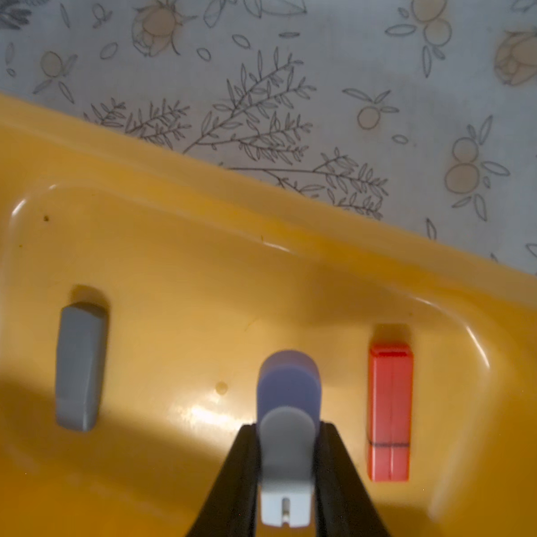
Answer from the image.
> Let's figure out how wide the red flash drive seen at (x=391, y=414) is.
0.7 inches
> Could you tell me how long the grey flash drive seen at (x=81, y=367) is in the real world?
2.2 inches
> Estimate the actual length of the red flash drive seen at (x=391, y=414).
2.2 inches
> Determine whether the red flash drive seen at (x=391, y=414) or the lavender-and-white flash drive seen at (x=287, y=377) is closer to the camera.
the lavender-and-white flash drive
